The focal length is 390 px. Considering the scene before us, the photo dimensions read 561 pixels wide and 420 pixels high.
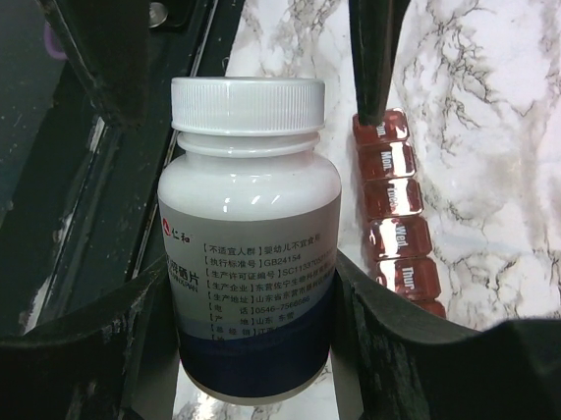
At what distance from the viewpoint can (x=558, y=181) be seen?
0.946 ft

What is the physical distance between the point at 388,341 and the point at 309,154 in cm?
4.9

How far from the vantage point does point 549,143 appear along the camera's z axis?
29.7 centimetres

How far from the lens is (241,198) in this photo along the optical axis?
0.286 ft

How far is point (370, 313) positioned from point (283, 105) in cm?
4.9

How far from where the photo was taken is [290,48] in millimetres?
347

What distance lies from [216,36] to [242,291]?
332mm

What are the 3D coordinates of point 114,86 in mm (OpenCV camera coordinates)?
(-46, -34, 106)

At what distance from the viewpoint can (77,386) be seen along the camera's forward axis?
2.44 inches

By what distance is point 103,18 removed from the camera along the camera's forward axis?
10.0cm

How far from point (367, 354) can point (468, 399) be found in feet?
0.115

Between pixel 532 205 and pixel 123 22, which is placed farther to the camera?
pixel 532 205

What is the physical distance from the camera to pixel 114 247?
0.309m

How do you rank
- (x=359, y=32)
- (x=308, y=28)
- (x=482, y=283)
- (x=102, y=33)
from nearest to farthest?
(x=359, y=32) < (x=102, y=33) < (x=482, y=283) < (x=308, y=28)

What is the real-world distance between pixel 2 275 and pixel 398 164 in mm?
325

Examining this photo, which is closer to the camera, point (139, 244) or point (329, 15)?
point (139, 244)

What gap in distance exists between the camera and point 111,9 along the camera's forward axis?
10.3 cm

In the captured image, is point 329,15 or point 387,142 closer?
point 387,142

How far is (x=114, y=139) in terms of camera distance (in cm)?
33.7

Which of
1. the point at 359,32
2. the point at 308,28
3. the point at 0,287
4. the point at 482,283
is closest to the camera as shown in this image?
the point at 359,32

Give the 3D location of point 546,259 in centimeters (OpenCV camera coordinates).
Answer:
(18.7, 3.5, 27.3)

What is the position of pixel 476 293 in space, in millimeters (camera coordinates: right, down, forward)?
(137, 59, 271)

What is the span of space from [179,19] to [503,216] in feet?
1.090
